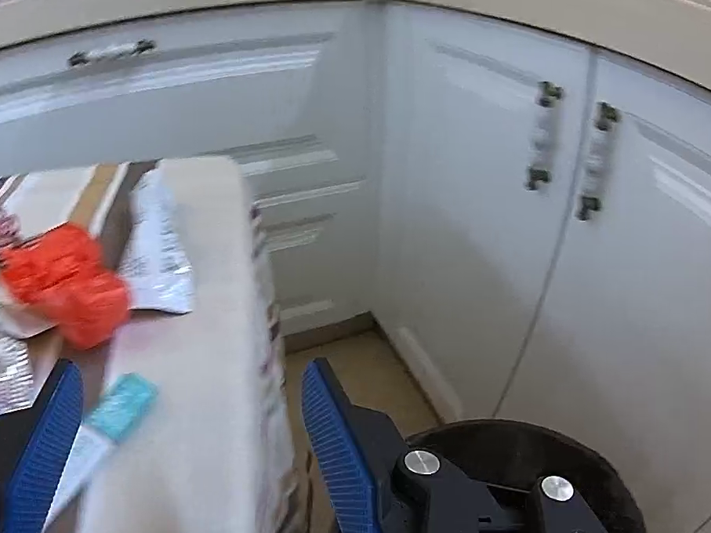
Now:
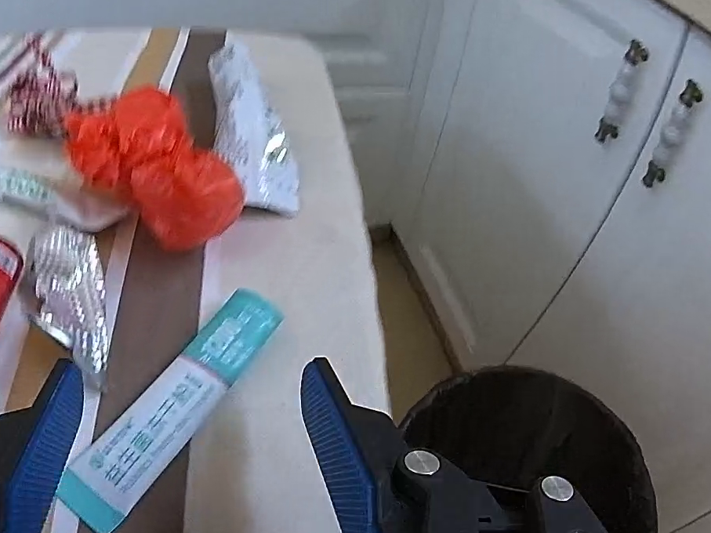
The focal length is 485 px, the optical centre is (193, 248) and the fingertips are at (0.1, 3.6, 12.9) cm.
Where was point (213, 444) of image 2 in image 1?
[103, 490]
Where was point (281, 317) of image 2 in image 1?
[158, 390]
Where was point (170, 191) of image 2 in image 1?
[68, 303]
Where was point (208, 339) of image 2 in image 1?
[101, 411]
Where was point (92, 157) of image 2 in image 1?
[20, 282]
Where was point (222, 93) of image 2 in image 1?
[134, 220]
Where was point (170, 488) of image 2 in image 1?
out of view
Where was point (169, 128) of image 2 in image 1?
[76, 255]
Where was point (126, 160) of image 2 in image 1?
[43, 283]
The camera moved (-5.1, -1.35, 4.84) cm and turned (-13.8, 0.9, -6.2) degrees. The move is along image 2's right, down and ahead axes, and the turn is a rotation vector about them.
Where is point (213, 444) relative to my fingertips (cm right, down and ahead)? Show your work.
Match in image 1: (103, 490)
Lens distortion: too large to triangulate
Estimated depth: about 13.7 cm
Right of the camera: about 0.6 cm
Down from the camera: about 5.9 cm
Offset = (right, down, depth) - fingertips = (0.6, 5.9, 13.7) - (0.1, 3.6, 12.9) = (0.5, 2.3, 0.8) cm
Would the fingertips close on that exact spot? no
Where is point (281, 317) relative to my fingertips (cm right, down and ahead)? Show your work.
Match in image 1: (158, 390)
Lens distortion: small
Corrected for the turn = (158, 390) rotated by (13.8, -0.9, 6.2) degrees = (143, 265)
Shift in x = 143 - 281 = -138 px
Pixels from centre = 143 - 193 = -50 px
Depth = (focal length * move right - pixels from centre * move ahead) / shift = (485 * (-5.1) - (-50) * 4.84) / (-138) = (-2473.5 - (-242)) / (-138) = -2231.5 / (-138) = 16.2 cm
Right of the camera = (x - centre x) * depth / focal length = (281 - 193) * 16.2 / 485 = 2.9 cm
Down from the camera = (y - centre y) * depth / focal length = (317 - 248) * 16.2 / 485 = 2.3 cm
Offset = (right, down, depth) - fingertips = (2.9, 2.3, 16.2) - (0.1, 3.6, 12.9) = (2.8, -1.3, 3.3) cm
Would the fingertips close on that exact spot? no
